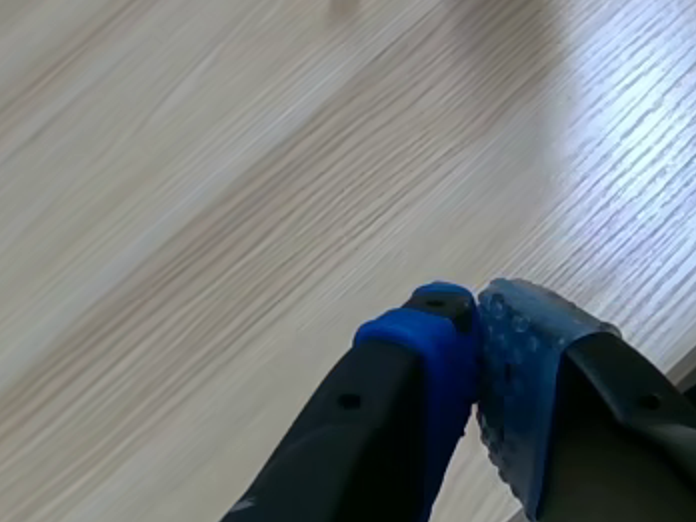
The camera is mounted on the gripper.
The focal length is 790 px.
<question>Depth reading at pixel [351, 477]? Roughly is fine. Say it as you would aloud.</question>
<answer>eight centimetres</answer>
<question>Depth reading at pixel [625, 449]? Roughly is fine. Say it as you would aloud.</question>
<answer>eight centimetres</answer>
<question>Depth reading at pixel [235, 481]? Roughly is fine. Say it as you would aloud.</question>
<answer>thirty centimetres</answer>
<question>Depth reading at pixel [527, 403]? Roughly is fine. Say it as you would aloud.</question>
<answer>ten centimetres</answer>
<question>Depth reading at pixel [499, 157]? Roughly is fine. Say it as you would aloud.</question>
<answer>thirty-one centimetres</answer>
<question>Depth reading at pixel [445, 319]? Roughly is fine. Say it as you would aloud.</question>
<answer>eleven centimetres</answer>
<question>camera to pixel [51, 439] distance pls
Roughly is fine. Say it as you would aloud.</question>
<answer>thirty-five centimetres</answer>
